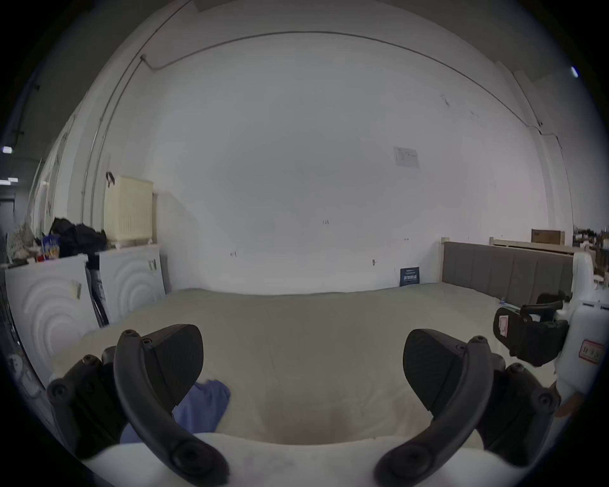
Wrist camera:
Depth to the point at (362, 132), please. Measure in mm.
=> approximately 1139 mm
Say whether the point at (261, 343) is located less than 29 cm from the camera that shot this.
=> no
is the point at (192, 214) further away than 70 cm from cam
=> yes
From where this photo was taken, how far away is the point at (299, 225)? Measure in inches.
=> approximately 46.4 in
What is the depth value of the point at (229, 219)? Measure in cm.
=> approximately 117.5 cm
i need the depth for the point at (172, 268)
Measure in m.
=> approximately 1.190 m
